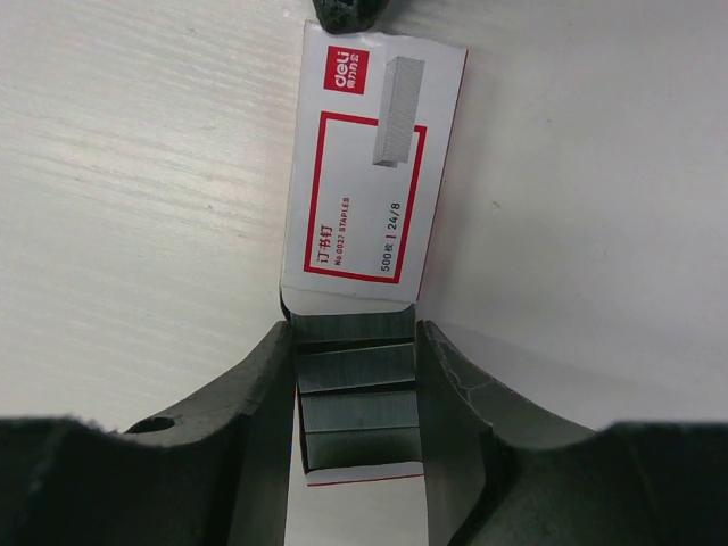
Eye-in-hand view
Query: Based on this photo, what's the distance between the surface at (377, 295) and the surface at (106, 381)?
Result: ~9.5cm
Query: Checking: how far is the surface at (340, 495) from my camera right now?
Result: 17.5cm from the camera.
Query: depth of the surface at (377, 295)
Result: Close to 13.9cm.
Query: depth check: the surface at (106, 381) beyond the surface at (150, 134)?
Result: yes
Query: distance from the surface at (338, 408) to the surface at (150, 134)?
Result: Around 9.5cm, point to point.
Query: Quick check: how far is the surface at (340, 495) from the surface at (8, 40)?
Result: Roughly 17.1cm.
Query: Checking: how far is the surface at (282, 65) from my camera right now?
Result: About 13.0cm.
